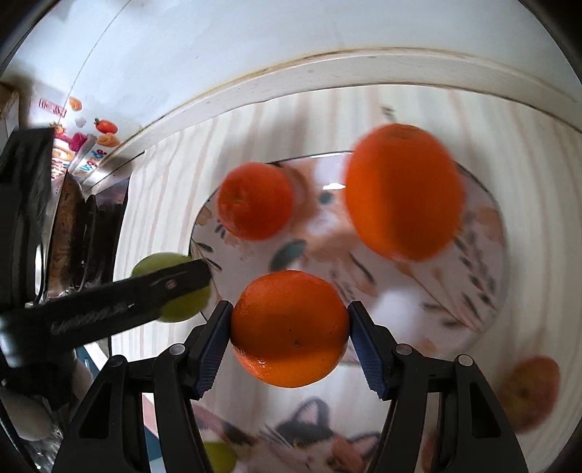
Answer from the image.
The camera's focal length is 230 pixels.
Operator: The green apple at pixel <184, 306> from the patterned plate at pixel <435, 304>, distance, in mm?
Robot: Around 178 mm, point to point.
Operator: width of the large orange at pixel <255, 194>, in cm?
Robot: It's about 6 cm across.
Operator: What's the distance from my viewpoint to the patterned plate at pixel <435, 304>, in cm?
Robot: 14 cm.
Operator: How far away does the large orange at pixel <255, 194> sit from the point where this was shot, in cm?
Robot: I'd estimate 16 cm.
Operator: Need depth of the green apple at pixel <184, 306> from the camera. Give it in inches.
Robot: The green apple at pixel <184, 306> sits about 5 in away.
